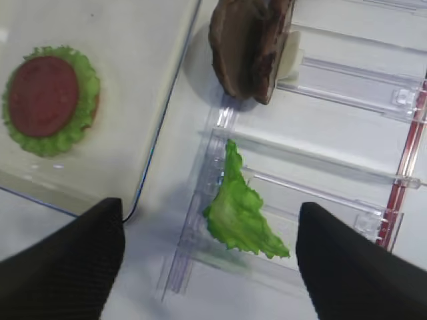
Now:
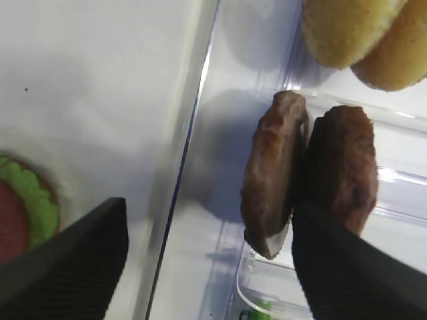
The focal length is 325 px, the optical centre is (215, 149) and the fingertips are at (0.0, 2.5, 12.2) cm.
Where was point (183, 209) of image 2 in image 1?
[183, 92]
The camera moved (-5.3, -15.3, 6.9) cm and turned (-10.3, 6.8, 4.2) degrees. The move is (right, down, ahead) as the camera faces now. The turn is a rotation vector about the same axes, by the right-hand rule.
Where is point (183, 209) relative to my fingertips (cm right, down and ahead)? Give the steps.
Match in image 1: (183, 92)
Lens distortion: small
Without the rotation = (183, 92) rotated by (10.3, -6.8, -4.2) degrees = (134, 31)
Disparity in y = 31 - 209 = -178 px
Pixels from centre = 31 - 149 = -118 px
Depth = (focal length * move down - pixels from centre * move ahead) / disparity = (325 * (-15.3) - (-118) * 6.9) / (-178) = (-4972.5 - (-814.2)) / (-178) = -4158.3 / (-178) = 23.4 cm
Right of the camera = (x - centre x) * depth / focal length = (183 - 215) * 23.4 / 325 = -2.3 cm
Down from the camera = (y - centre y) * depth / focal length = (209 - 149) * 23.4 / 325 = 4.3 cm
From the fingertips = (right, down, depth) - fingertips = (-2.3, 4.3, 23.4) - (0.0, 2.5, 12.2) = (-2.3, 1.8, 11.2) cm
Would closing now pinch that exact spot? no
